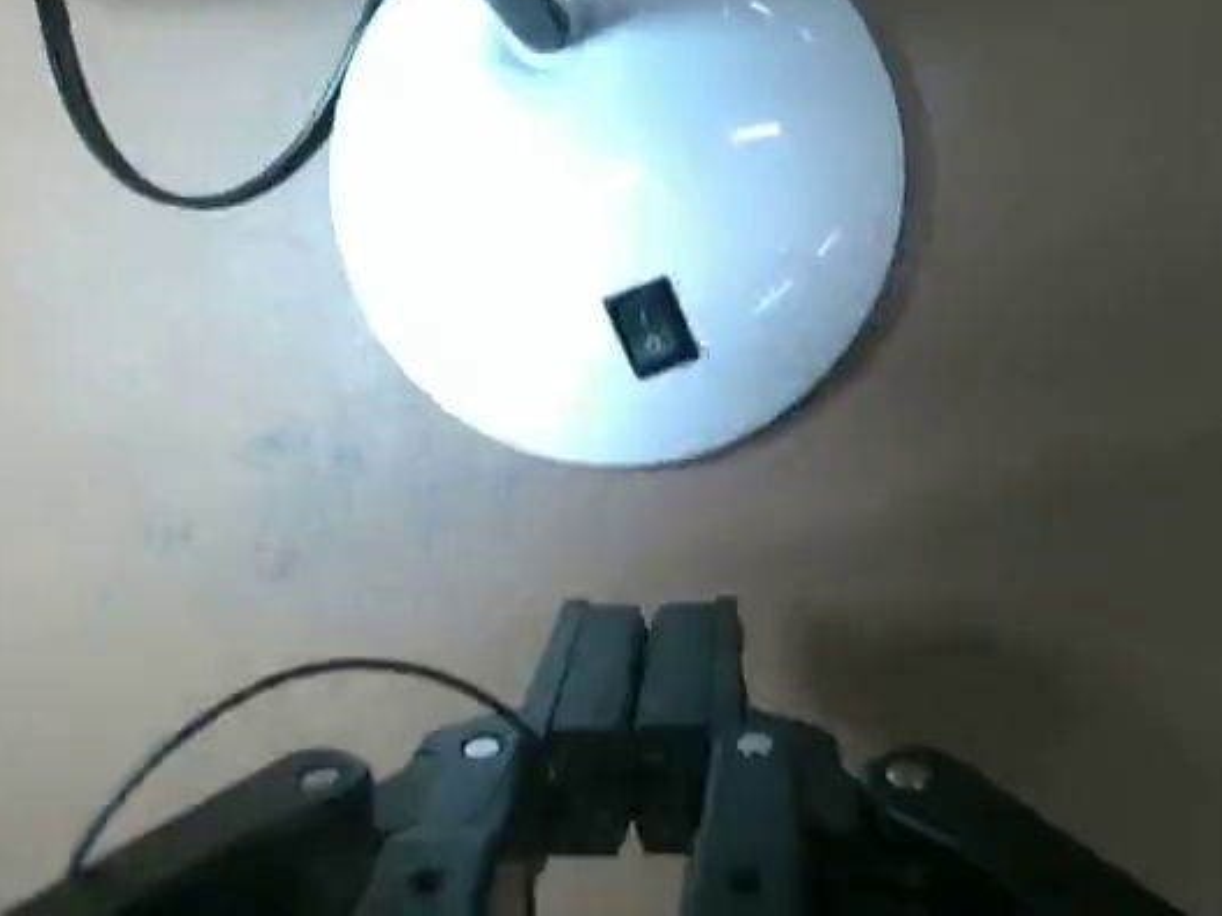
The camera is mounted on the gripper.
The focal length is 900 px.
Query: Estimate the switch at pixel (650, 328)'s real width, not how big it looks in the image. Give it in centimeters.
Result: 1.5 centimeters
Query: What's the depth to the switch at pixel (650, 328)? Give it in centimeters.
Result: 19.9 centimeters
